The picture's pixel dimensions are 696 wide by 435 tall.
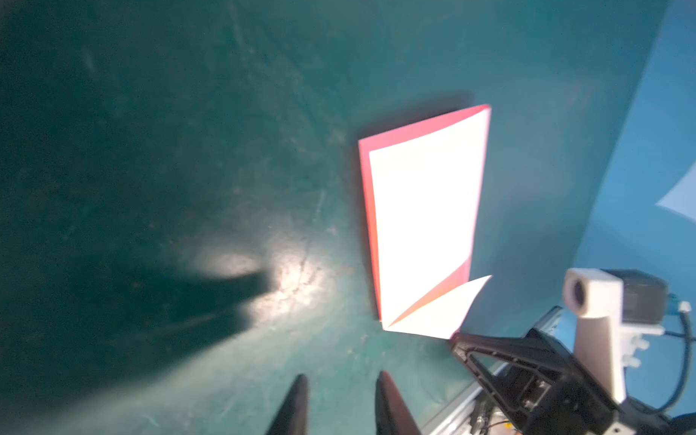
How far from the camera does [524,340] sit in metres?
0.23

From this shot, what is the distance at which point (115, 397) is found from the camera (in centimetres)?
8.1

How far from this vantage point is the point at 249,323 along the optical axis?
0.10m

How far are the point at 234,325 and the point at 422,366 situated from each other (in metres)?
0.18

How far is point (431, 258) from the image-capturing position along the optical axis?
17.6 centimetres

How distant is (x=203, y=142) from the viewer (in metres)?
0.08

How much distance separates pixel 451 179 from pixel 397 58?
3.00 inches

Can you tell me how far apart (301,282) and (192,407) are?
0.207 ft

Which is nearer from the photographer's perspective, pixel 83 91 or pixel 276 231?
pixel 83 91

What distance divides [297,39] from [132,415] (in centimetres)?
13.7

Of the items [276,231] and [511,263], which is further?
[511,263]

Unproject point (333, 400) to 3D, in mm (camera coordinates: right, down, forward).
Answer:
(-9, 109, 156)

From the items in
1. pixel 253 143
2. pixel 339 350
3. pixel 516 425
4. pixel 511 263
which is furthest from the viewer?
pixel 511 263

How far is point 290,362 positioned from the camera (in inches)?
4.92

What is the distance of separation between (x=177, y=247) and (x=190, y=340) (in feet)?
0.12

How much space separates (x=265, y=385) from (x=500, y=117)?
222 mm

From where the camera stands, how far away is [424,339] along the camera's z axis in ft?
0.69

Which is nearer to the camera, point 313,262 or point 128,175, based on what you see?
point 128,175

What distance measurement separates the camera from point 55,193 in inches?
2.47

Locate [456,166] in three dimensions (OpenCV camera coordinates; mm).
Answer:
(68, -29, 162)

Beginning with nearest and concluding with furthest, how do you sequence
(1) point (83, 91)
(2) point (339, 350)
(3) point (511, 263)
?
(1) point (83, 91) < (2) point (339, 350) < (3) point (511, 263)

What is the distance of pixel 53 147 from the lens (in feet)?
0.20

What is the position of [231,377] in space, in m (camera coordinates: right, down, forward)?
(-0.051, 0.065, 0.106)
